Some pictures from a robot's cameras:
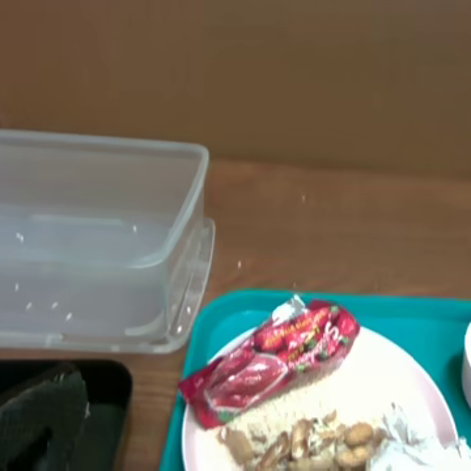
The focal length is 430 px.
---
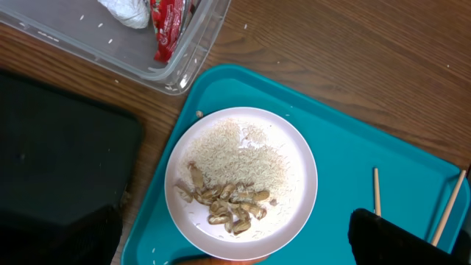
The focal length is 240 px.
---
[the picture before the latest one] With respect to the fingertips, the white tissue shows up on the right side of the frame.
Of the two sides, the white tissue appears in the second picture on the left.
